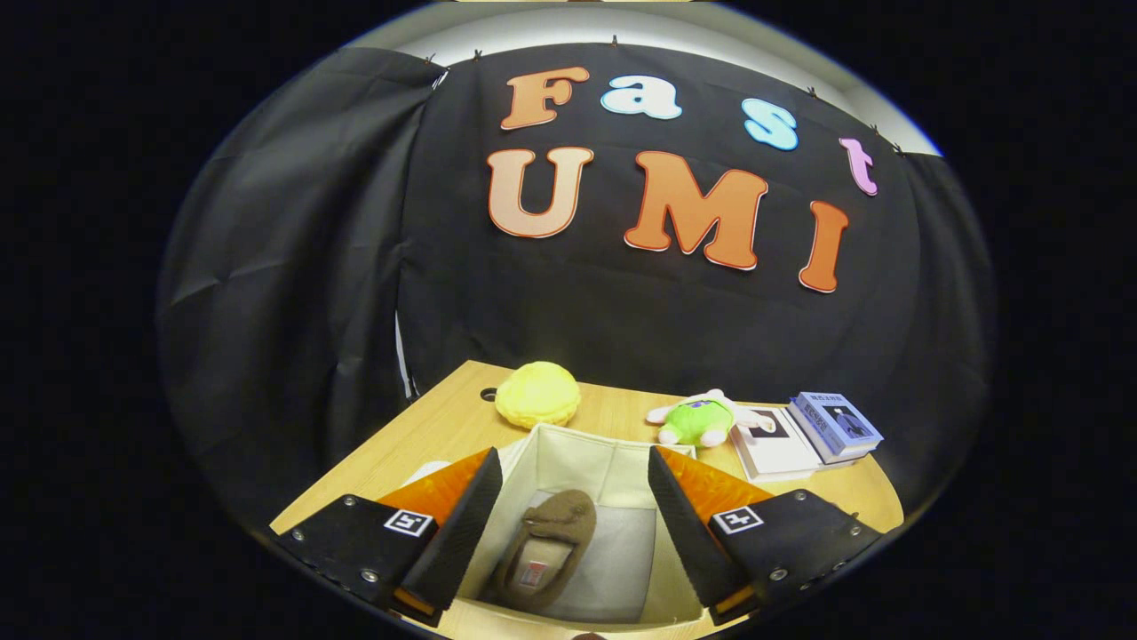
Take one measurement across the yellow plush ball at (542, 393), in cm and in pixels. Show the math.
Real size: about 15.9 cm
Edges: (495, 399), (579, 390)
Apparent size = sqrt((579 - 495)^2 + (399 - 390)^2) = 84 px
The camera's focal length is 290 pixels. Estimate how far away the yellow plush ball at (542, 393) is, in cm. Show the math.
Depth = focal length * real size / apparent size = 290 * 15.9 / 84 = 54.9 cm
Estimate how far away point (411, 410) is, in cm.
54.7
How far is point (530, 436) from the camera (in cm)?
28.9
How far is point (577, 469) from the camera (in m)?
0.325
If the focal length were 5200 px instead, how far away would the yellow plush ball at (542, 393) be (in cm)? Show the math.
Depth = focal length * real size / apparent size = 5200 * 15.9 / 84 = 984.3 cm
